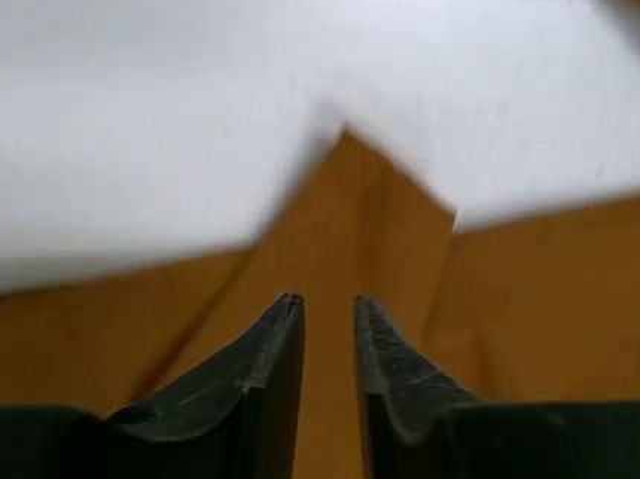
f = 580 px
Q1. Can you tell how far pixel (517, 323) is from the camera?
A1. Its depth is about 307 millimetres.

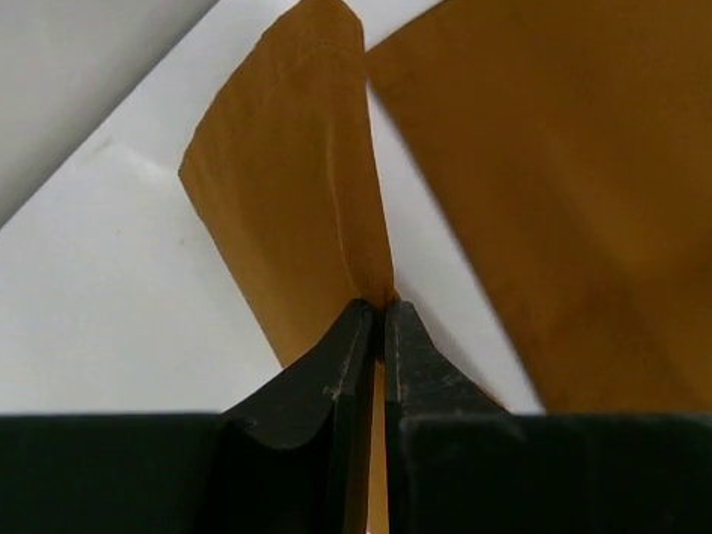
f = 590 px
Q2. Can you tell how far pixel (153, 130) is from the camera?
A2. Its depth is about 308 millimetres.

